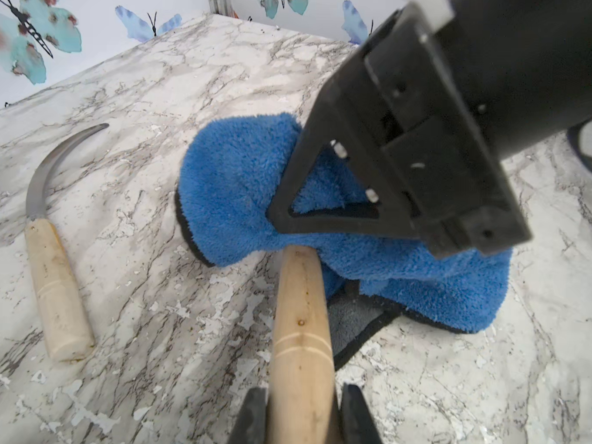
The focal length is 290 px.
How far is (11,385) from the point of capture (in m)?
0.179

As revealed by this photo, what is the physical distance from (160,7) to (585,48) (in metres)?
0.704

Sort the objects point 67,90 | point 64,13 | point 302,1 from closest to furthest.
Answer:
point 67,90 < point 64,13 < point 302,1

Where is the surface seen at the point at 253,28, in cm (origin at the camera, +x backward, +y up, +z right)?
(-57.0, 34.4, -8.0)

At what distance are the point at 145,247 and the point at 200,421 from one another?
0.139 metres

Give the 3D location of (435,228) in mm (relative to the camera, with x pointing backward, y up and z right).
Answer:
(-91, -2, 43)

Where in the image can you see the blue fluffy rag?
(232, 185)

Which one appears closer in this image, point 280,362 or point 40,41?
point 280,362

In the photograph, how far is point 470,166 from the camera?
7.1 cm

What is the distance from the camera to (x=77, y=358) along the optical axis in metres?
0.180

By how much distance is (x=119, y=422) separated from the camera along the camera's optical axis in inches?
6.55

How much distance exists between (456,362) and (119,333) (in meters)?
0.228

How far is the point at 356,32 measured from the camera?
57.7 cm

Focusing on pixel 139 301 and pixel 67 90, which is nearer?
pixel 139 301

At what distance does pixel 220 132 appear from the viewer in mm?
145

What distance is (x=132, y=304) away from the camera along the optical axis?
0.700ft

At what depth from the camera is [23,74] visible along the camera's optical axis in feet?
1.423
